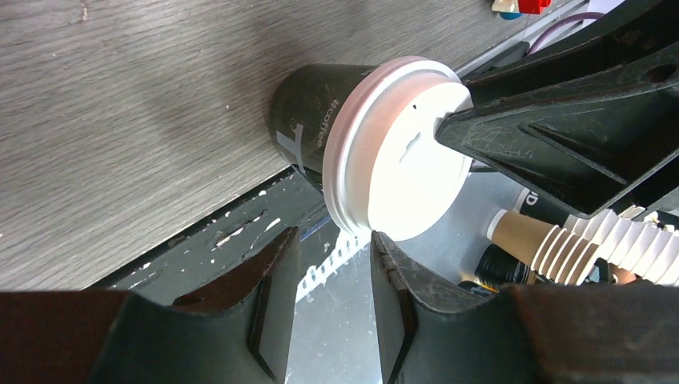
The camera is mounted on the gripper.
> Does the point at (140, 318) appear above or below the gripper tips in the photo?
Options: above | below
below
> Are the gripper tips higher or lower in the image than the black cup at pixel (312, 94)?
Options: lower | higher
lower
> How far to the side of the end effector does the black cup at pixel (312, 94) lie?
11 mm left
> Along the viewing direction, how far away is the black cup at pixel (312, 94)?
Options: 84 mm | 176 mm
176 mm
